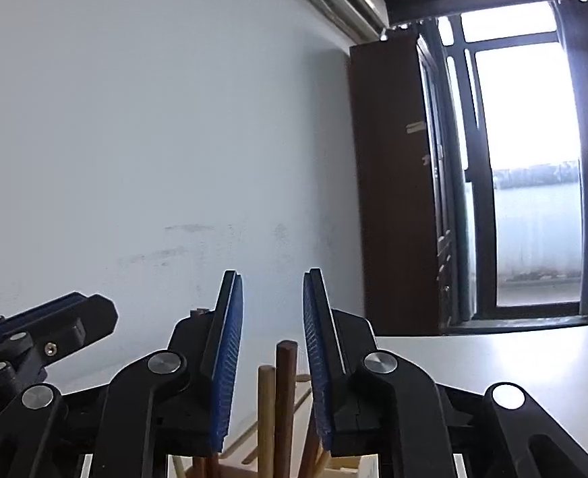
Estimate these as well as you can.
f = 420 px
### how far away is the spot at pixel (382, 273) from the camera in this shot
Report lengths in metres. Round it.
Roughly 2.3 m.

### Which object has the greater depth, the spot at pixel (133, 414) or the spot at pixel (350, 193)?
The spot at pixel (350, 193) is further away.

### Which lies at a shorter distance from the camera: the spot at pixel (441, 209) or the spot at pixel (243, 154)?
That's the spot at pixel (243, 154).

